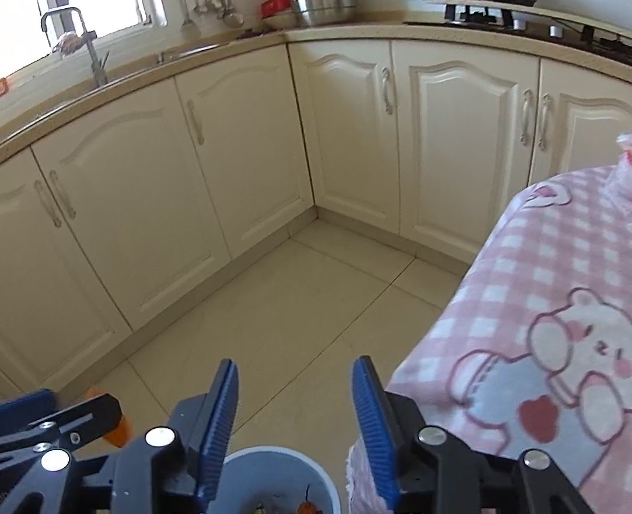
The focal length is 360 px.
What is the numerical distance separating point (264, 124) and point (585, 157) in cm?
96.9

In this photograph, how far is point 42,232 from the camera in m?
0.725

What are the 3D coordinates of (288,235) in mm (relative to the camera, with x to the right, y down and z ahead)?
(-110, -86, 1451)

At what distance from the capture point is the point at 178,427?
8.4cm

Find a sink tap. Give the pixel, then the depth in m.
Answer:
[95,62], 0.976 m

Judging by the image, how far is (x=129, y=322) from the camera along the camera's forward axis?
102.4 cm

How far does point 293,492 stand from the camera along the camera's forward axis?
0.640 m

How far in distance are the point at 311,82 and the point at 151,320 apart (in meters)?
0.964

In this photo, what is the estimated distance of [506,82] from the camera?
702mm

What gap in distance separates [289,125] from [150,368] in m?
0.953

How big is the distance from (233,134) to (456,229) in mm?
758

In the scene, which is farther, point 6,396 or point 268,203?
point 268,203

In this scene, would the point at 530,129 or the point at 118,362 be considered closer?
the point at 530,129

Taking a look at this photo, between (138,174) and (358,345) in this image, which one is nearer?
(138,174)

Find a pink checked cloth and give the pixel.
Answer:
(611, 355)

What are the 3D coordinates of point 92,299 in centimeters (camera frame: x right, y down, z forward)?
(-65.0, 11.7, 90.1)

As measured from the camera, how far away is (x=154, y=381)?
979 millimetres

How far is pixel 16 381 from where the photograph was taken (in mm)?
753

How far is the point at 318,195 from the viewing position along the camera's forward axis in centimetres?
145.5
